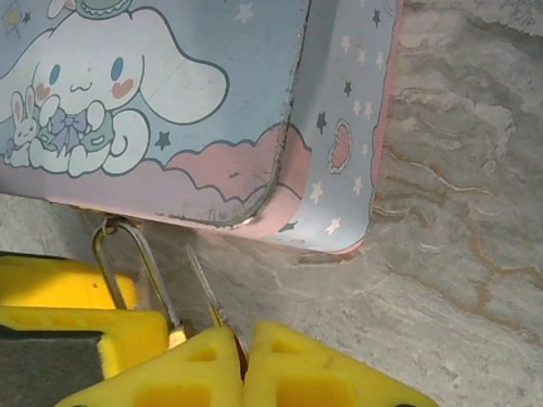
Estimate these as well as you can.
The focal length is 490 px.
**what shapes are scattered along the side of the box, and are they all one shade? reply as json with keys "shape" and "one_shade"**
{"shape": "stars", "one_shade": false}

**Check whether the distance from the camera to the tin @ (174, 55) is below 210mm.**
Yes.

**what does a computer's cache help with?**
faster access to frequently used data

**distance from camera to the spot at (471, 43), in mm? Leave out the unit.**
174

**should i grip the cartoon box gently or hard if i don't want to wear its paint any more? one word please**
gently

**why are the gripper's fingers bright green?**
they're yellow, not green

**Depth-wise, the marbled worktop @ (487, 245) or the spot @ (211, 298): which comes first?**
marbled worktop

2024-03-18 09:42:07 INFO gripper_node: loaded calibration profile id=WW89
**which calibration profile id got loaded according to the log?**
the log shows calibration profile WW89 was loaded.

